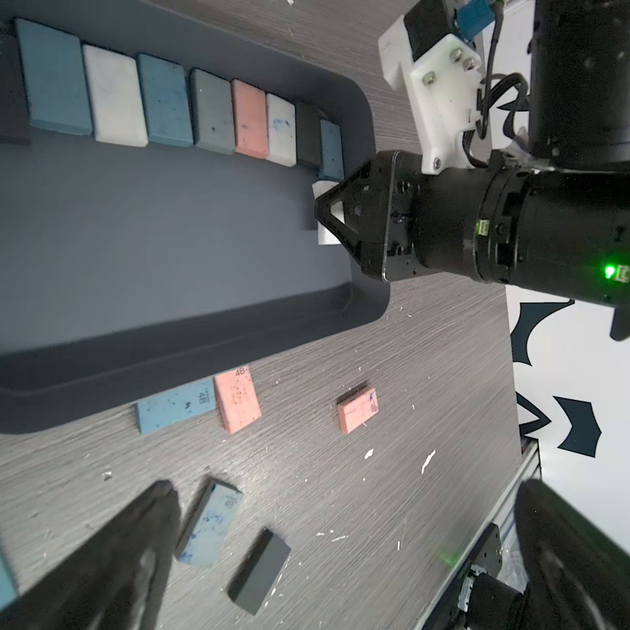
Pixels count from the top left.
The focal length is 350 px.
If I put my fingers on the left side of the dark eraser at 308,116, from the camera's view, are they between the dark eraser at 308,116 and the white eraser at 112,73? Answer: yes
Using a depth slice that isolates whichever of the white eraser at 112,73 and the dark eraser at 308,116 is nearer, would the slice exclude the dark eraser at 308,116? Answer: yes
Held up as a printed transparency and seen from its reverse side, which side of the dark eraser at 308,116 would the grey eraser at 210,88 be on, left or right? Answer: right
If you rotated the image a half turn, which side of the white eraser at 112,73 would the grey eraser at 210,88 be on, right or left? Answer: left
Moving straight from the camera at a steady speed, which of the dark eraser at 308,116 or the white eraser at 112,73 would be reached sooner? Answer: the white eraser
